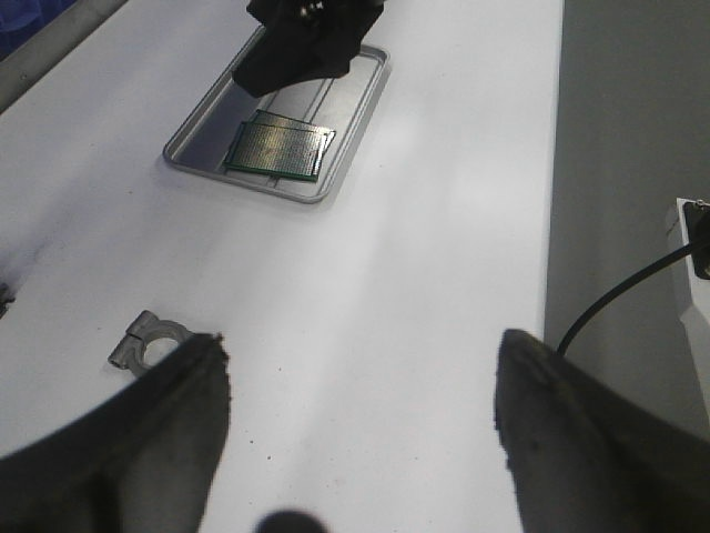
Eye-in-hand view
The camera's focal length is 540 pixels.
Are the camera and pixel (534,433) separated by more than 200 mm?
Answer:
No.
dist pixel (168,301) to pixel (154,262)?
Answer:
3.7 cm.
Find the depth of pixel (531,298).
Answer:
40.2 cm.
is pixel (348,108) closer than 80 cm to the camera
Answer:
Yes.
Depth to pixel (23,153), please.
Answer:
46.0 cm.
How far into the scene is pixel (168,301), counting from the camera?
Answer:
38.0 cm.
